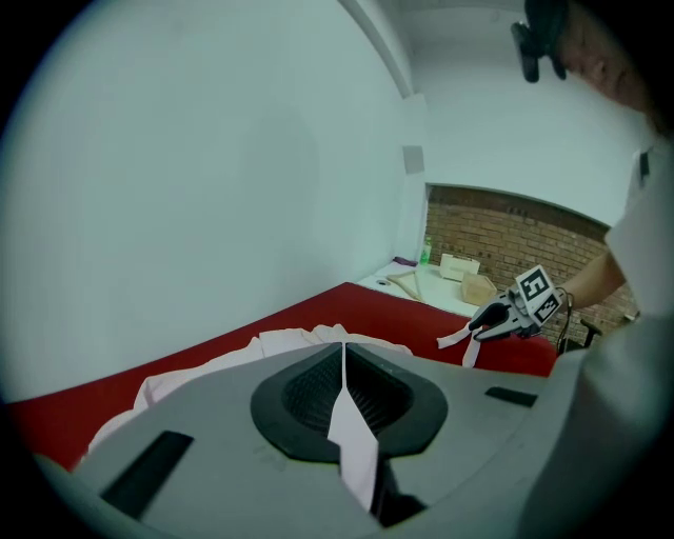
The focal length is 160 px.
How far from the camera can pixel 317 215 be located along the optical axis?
17.79 inches

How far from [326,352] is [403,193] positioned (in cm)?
130.8

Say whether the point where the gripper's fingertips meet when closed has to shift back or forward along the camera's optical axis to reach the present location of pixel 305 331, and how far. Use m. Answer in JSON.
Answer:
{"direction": "forward", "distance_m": 0.213}

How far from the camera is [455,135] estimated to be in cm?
85.7

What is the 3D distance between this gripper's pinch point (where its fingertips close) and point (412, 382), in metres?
0.06

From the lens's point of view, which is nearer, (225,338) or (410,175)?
(225,338)

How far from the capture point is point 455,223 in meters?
1.15

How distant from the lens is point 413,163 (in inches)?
40.38

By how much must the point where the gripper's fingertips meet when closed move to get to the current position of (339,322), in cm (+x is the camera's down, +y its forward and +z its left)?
(9.0, 27.8, 0.9)

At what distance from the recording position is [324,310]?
0.44 m

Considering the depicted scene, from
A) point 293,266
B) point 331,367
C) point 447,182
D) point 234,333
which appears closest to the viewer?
point 331,367

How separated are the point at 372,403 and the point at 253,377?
0.223 ft

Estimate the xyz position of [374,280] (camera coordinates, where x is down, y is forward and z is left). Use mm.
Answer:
(65, 706, -154)

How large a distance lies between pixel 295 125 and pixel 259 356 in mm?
511

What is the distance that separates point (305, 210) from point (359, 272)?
0.41 metres

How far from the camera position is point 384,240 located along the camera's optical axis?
3.063 ft

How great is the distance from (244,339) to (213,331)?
0.07 meters

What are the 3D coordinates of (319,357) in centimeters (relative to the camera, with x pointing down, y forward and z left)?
(5.4, 8.6, 1.2)

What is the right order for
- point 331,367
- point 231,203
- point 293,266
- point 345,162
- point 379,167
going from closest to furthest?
point 331,367 → point 231,203 → point 293,266 → point 345,162 → point 379,167

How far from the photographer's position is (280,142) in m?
0.30

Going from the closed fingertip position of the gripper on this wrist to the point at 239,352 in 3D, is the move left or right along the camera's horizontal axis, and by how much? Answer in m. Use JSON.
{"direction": "left", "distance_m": 0.192}

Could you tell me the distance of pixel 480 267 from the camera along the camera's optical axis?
1076mm

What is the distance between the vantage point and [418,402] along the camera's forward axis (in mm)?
45

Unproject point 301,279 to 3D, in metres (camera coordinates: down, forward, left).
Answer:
(0.039, 0.452, 0.112)

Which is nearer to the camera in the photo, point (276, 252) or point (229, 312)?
point (229, 312)

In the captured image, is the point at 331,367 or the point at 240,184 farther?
the point at 240,184

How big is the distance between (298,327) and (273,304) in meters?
0.09
